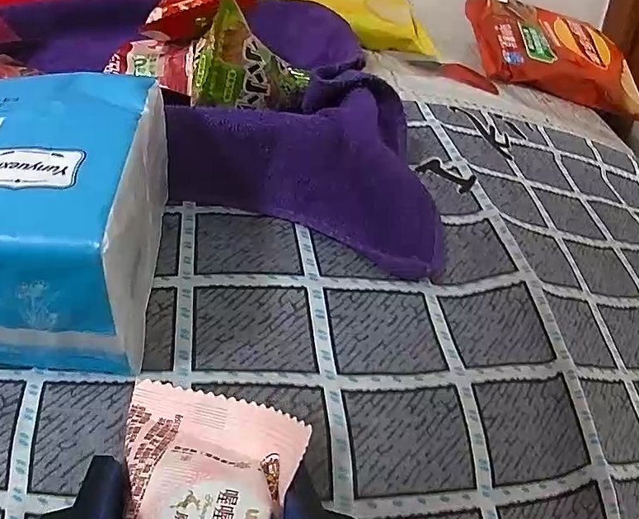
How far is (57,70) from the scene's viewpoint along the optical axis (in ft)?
0.897

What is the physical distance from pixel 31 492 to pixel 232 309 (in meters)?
0.082

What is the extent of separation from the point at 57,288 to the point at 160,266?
6.5cm

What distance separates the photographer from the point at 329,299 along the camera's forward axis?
168mm

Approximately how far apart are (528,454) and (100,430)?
12.5 cm

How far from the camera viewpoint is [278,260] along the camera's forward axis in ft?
0.580

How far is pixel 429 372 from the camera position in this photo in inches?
6.05

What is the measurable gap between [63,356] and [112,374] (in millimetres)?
16

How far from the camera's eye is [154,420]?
0.109 metres

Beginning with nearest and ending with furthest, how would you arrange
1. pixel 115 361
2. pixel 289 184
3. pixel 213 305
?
pixel 115 361
pixel 213 305
pixel 289 184

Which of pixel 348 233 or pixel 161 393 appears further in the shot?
pixel 348 233

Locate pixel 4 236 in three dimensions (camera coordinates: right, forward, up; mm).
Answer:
(-65, 92, 7)

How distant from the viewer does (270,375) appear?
142mm

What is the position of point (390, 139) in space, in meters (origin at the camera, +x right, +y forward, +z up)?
(0.031, 0.210, 0.050)

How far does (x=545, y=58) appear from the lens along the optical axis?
391 mm

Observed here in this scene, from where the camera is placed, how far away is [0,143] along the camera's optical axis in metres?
0.109

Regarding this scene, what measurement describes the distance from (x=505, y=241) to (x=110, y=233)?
16.1 cm

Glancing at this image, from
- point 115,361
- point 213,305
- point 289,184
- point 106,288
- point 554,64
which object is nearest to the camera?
point 106,288

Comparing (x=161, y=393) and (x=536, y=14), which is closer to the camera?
(x=161, y=393)

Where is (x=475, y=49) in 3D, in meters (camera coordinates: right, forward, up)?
(0.161, 0.457, 0.208)

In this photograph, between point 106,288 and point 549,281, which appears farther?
point 549,281

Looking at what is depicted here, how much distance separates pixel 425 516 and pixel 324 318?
0.226 ft

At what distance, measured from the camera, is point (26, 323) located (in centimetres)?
10.8
